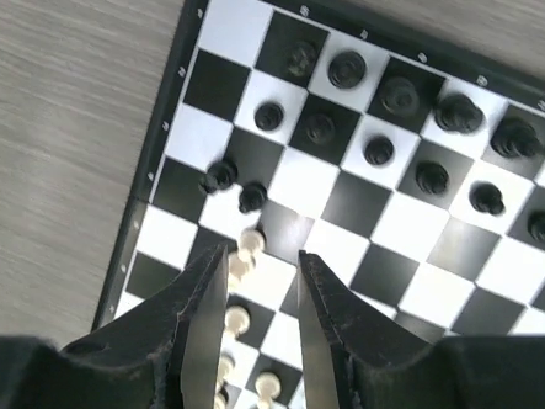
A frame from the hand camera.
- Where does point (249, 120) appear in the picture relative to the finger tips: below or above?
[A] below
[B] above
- B
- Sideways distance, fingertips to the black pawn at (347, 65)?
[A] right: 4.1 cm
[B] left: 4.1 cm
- A
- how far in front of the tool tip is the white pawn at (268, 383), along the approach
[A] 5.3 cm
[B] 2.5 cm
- B
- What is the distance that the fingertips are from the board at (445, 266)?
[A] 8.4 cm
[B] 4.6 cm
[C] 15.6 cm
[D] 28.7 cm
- C
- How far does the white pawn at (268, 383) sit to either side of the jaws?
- right: 0.3 cm
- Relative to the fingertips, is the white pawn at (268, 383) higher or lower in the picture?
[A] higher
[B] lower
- B
